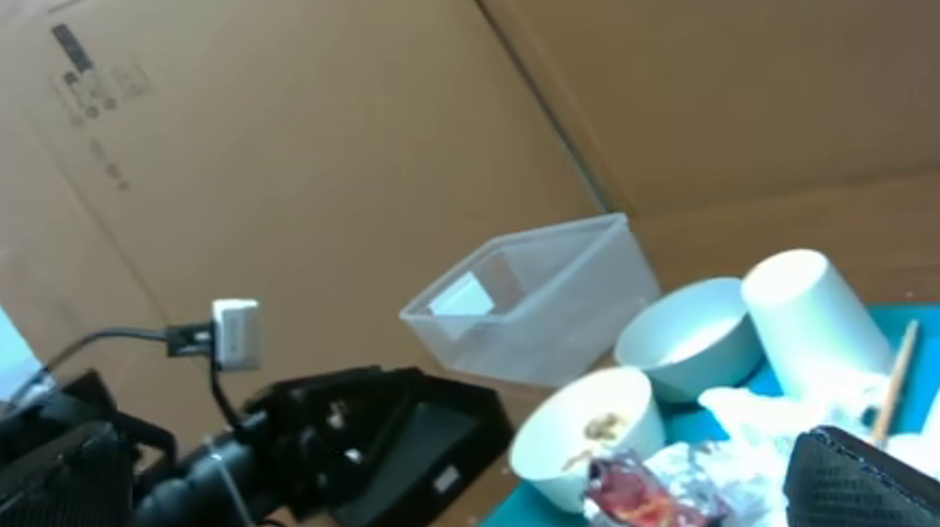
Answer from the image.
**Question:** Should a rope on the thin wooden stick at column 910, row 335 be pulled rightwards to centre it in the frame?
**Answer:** no

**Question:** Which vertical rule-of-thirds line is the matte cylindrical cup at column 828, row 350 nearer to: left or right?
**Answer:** right

